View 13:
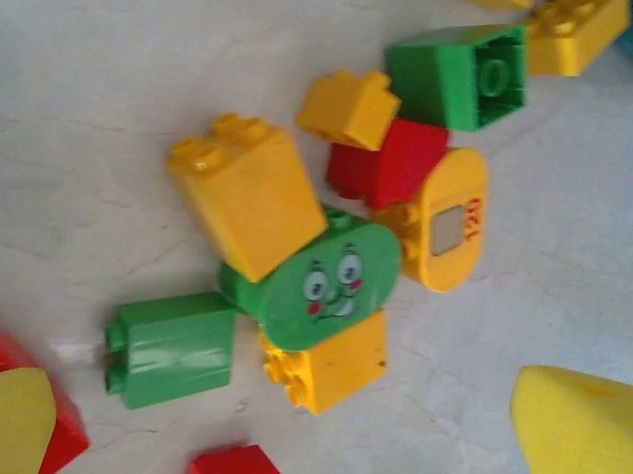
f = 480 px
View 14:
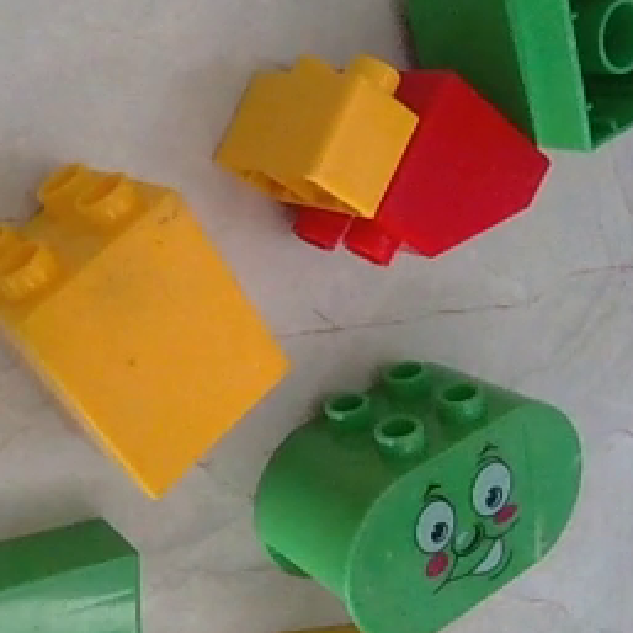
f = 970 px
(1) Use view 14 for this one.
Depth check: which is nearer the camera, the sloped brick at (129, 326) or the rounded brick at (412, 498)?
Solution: It's the sloped brick.
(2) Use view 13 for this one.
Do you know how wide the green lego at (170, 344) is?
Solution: Best guess: 0.043 m.
